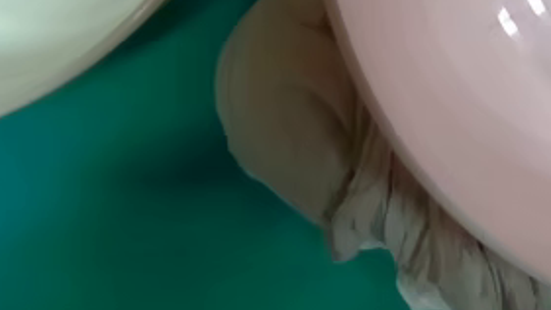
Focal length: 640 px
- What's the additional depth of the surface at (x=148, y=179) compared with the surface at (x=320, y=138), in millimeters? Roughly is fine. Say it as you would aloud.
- Thirty millimetres.
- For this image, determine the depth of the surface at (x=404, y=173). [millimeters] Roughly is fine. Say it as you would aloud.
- Ninety-nine millimetres.
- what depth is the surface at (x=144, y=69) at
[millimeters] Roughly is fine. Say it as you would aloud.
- One hundred thirty-two millimetres.
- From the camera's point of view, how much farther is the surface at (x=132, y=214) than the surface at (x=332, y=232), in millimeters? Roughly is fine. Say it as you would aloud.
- Thirty millimetres.
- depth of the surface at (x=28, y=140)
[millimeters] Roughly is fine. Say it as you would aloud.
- One hundred thirty-seven millimetres.
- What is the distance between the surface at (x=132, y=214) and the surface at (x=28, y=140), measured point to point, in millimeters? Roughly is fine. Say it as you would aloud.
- Twenty-five millimetres.
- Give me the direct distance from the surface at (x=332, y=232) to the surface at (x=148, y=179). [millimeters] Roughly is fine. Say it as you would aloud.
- Forty-five millimetres.
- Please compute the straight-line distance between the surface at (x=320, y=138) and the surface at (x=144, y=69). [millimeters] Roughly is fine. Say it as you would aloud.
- Forty-four millimetres.
